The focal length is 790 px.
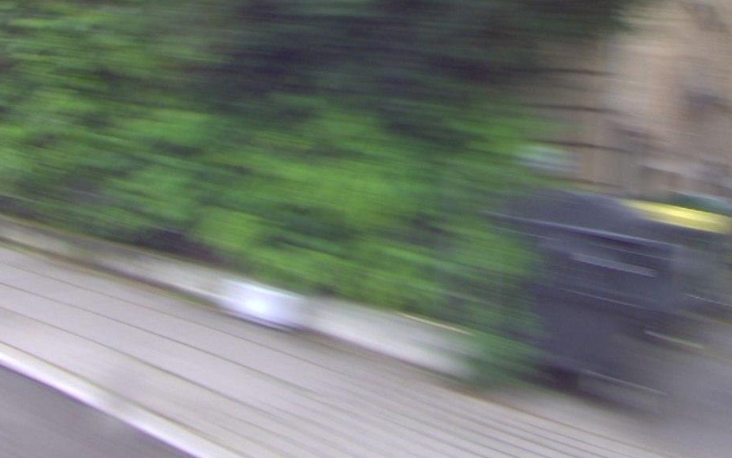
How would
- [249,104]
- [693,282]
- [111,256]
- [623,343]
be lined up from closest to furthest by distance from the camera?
1. [623,343]
2. [249,104]
3. [111,256]
4. [693,282]

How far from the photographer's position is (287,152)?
6729 mm

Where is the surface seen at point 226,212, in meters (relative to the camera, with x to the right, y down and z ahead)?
(-1.28, -0.14, 7.07)

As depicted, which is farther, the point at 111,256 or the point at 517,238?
the point at 111,256

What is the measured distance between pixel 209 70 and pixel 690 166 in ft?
36.6

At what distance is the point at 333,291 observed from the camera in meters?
6.10

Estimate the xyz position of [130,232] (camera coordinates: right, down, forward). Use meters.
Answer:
(-2.40, 0.04, 7.81)

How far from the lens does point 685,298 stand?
8134mm

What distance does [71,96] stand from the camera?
327 inches

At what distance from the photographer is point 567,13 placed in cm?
661

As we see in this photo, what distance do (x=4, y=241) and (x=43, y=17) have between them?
8.08 feet

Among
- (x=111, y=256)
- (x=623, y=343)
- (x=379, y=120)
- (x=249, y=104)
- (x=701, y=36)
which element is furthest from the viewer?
(x=701, y=36)

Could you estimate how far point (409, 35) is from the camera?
18.7ft

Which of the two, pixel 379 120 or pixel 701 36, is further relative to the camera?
pixel 701 36

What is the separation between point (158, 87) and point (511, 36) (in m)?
3.46

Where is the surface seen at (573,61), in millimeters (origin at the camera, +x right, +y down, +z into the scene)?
(1949, -1534, 7625)

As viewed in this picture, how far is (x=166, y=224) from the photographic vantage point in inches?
291

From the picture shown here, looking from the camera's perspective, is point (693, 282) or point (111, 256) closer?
point (111, 256)

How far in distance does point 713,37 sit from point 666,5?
9.15 meters

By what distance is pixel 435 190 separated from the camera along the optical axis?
19.2ft

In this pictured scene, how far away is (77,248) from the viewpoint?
25.5 feet

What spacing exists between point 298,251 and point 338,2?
7.54 feet

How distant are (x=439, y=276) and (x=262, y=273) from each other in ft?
5.89
